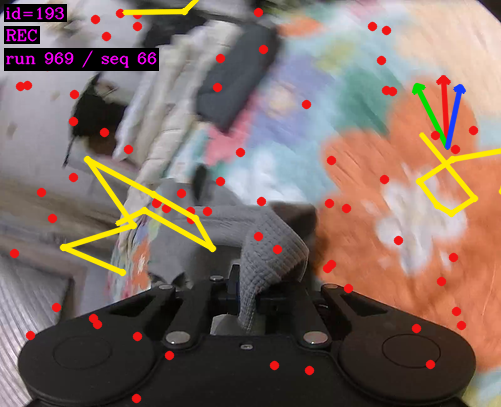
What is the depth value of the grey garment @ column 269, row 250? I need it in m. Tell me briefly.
Maybe 0.096 metres.
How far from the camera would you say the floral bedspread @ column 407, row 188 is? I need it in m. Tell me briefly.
0.106 metres, roughly.
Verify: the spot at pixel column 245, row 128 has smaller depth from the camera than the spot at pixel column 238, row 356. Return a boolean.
false
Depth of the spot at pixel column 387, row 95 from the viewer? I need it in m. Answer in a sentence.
The depth is 0.124 metres.
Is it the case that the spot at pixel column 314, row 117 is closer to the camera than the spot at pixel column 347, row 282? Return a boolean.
false
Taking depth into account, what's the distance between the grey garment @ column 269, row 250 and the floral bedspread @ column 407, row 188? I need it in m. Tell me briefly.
Straight line: 0.085 metres.
